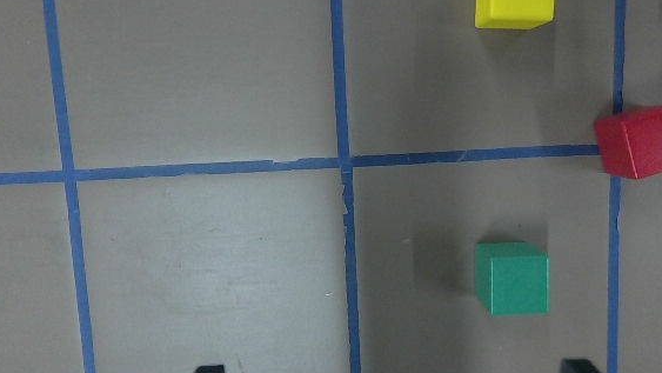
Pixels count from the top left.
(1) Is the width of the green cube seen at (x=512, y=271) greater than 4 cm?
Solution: Yes.
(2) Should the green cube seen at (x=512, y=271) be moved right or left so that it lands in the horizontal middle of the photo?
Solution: Left.
